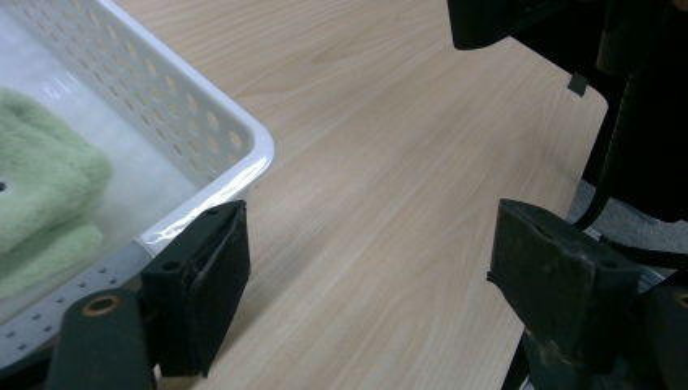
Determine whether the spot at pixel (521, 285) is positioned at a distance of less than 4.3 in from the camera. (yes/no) Yes.
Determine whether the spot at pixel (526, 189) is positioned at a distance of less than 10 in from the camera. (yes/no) No.
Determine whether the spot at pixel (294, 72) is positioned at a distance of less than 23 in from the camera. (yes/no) Yes.
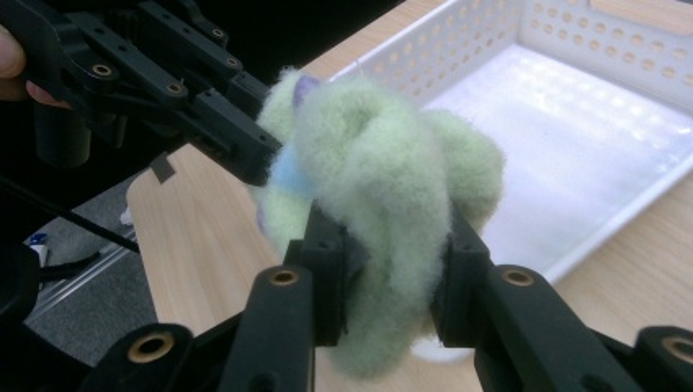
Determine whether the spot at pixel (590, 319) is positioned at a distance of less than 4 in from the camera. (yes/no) No.
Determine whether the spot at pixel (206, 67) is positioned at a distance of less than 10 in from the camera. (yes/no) Yes.
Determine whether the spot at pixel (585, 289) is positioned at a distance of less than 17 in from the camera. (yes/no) Yes.
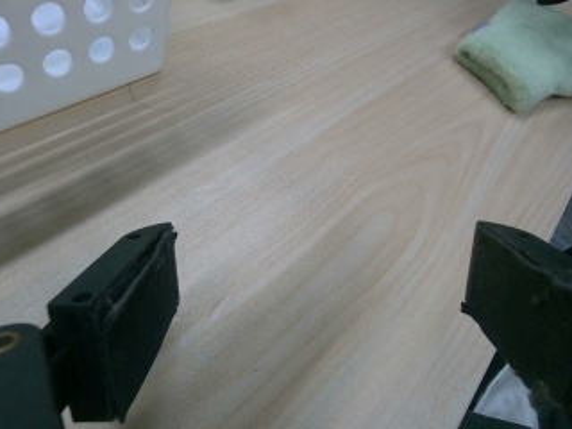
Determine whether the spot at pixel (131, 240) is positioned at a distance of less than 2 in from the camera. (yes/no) No.
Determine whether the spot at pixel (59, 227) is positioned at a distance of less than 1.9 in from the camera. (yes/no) No.
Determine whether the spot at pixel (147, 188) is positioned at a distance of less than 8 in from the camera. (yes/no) Yes.
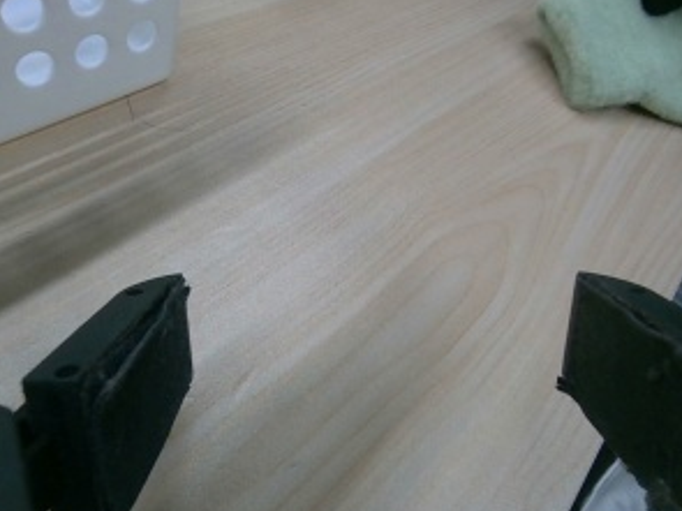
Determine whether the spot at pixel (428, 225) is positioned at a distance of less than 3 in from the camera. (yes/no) No.
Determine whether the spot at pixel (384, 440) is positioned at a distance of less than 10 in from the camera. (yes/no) Yes.
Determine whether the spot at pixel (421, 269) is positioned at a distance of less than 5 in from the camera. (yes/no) No.
